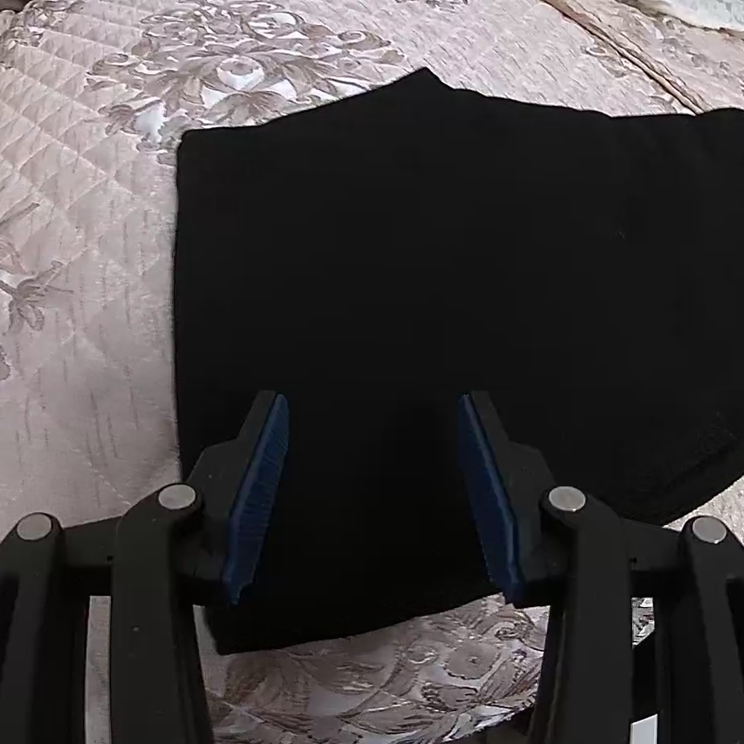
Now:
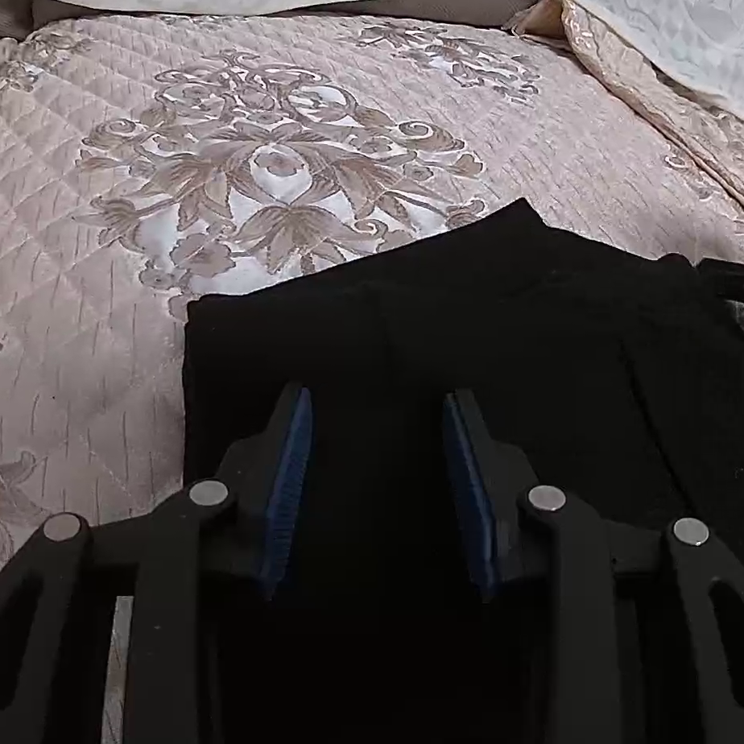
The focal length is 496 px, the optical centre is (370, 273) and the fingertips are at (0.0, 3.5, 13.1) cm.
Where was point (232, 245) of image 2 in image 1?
[204, 119]
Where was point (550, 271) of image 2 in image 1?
[452, 123]
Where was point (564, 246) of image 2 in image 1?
[464, 100]
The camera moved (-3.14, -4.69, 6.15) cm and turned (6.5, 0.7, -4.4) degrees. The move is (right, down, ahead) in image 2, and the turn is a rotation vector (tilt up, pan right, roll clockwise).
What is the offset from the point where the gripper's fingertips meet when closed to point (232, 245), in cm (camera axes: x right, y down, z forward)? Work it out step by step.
Same point in image 1: (204, 119)
Lens distortion: too large to triangulate
Depth by eye ≈ 18.4 cm
Right of the camera ≈ -5.3 cm
Down from the camera ≈ -1.1 cm
From the fingertips = (right, down, depth) - fingertips = (-5.3, -1.1, 18.4) - (0.0, 3.5, 13.1) = (-5.3, -4.6, 5.3) cm
Is that point where the fingertips would close? no
